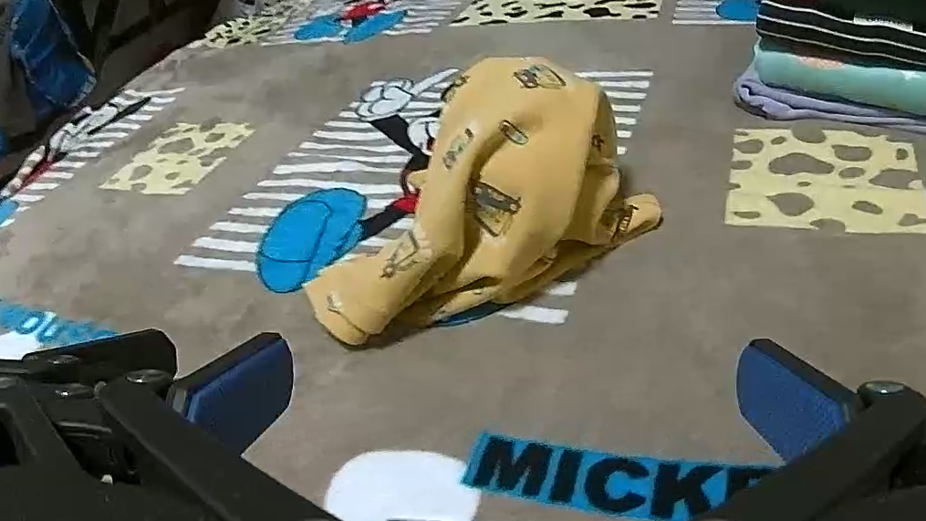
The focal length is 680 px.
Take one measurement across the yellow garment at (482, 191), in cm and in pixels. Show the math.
Physical size ≈ 21.1 cm
Edges: (306, 290), (613, 118)
Size in the image = √((613 - 306)² + (290 - 118)²) = 352 px
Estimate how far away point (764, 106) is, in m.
0.512
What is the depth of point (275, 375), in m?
0.121
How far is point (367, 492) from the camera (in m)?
0.281
